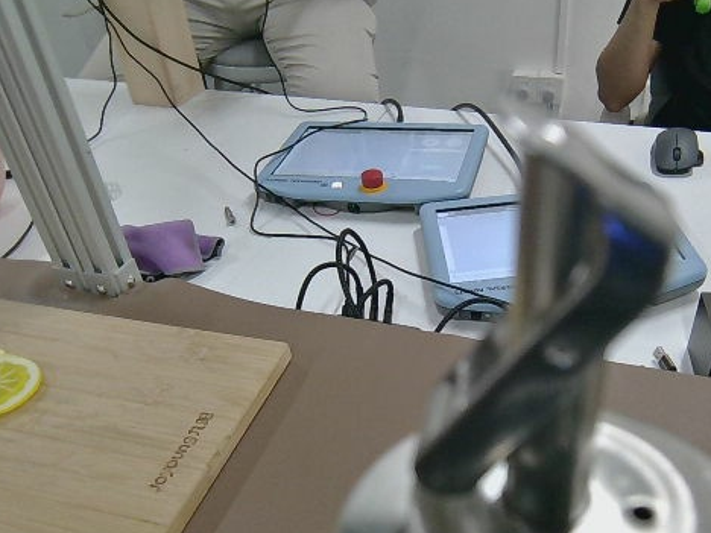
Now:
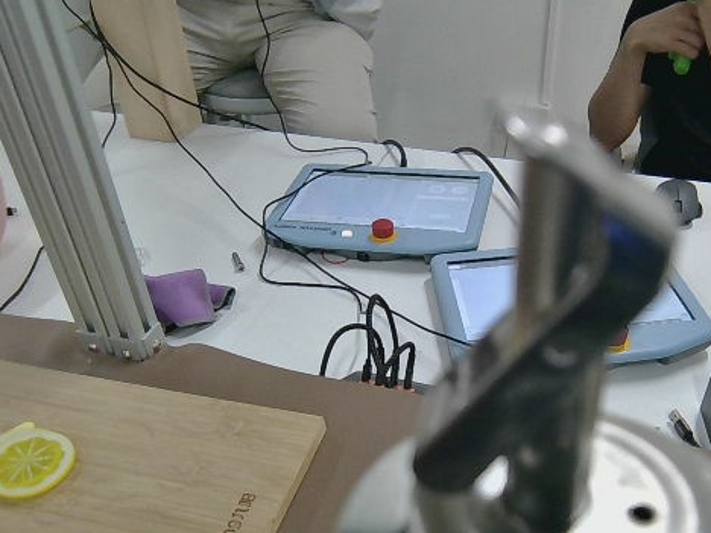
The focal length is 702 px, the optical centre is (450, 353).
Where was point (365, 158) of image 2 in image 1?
[363, 116]
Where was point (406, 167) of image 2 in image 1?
[401, 123]
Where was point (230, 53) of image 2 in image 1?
[233, 22]
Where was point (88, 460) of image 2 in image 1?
[54, 384]
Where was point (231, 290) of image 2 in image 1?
[220, 240]
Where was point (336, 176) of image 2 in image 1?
[330, 132]
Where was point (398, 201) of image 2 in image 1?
[391, 154]
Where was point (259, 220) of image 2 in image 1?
[251, 175]
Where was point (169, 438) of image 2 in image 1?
[134, 363]
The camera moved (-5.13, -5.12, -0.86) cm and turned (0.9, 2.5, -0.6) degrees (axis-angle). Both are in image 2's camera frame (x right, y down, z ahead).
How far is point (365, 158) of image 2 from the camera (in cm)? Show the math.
Match in image 1: (363, 116)
Lens distortion: small
With the camera's turn undone = (363, 116) rotated by (-0.9, -2.5, 0.6) degrees = (335, 126)
Shift in y = 126 - 158 = -32 px
Pixels from centre = 126 - 353 = -227 px
Depth = (focal length * move down - pixels from centre * move ahead) / shift = (702 * (-5.12) - (-227) * (-0.86)) / (-32) = (-3594.24 - 195.22) / (-32) = -3789.46 / (-32) = 118.4 cm
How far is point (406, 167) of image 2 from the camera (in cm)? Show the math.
Match in image 1: (401, 123)
Lens distortion: small
With the camera's turn undone = (401, 123) rotated by (-0.9, -2.5, 0.6) degrees = (373, 134)
Shift in x = 373 - 406 = -33 px
Pixels from centre = 373 - 450 = -77 px
Depth = (focal length * move right - pixels from centre * move ahead) / shift = (702 * (-5.13) - (-77) * (-0.86)) / (-33) = (-3601.26 - 66.22) / (-33) = -3667.48 / (-33) = 111.1 cm
